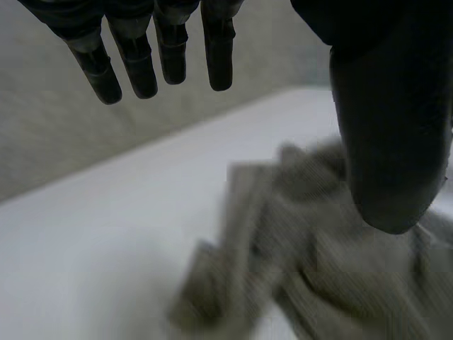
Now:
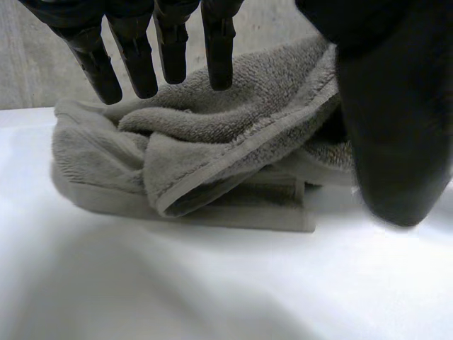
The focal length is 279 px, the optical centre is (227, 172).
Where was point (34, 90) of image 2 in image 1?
[124, 140]
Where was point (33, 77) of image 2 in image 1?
[122, 131]
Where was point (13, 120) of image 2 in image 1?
[121, 172]
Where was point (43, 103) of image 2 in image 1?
[132, 148]
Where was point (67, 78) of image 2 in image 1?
[145, 124]
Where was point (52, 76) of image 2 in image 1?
[134, 126]
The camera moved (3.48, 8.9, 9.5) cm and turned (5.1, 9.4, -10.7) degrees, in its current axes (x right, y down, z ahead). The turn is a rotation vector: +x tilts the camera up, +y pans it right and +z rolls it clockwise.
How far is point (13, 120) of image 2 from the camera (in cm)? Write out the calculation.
Match in image 1: (121, 172)
Lens distortion: small
Corrected for the turn = (121, 172) rotated by (-5.1, -9.4, 10.7) degrees = (64, 172)
Parallax in y = 172 − 120 = 52 px
Pixels from centre = 172 − 172 = 0 px
Depth = (focal length × move down − pixels from centre × move ahead) / parallax = (279 × 8.9 − 0 × 9.5) / 52 = (2483.1 − 0) / 52 = 2483.1 / 52 = 47.8 cm
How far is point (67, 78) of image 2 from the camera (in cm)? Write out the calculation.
Match in image 1: (145, 124)
Lens distortion: small
Corrected for the turn = (145, 124) rotated by (-5.1, -9.4, 10.7) degrees = (103, 128)
Parallax in y = 128 − 78 = 50 px
Pixels from centre = 128 − 172 = -44 px
Depth = (focal length × move down − pixels from centre × move ahead) / parallax = (279 × 8.9 − (-44) × 9.5) / 50 = (2483.1 − (-418)) / 50 = 2901.1 / 50 = 58.0 cm
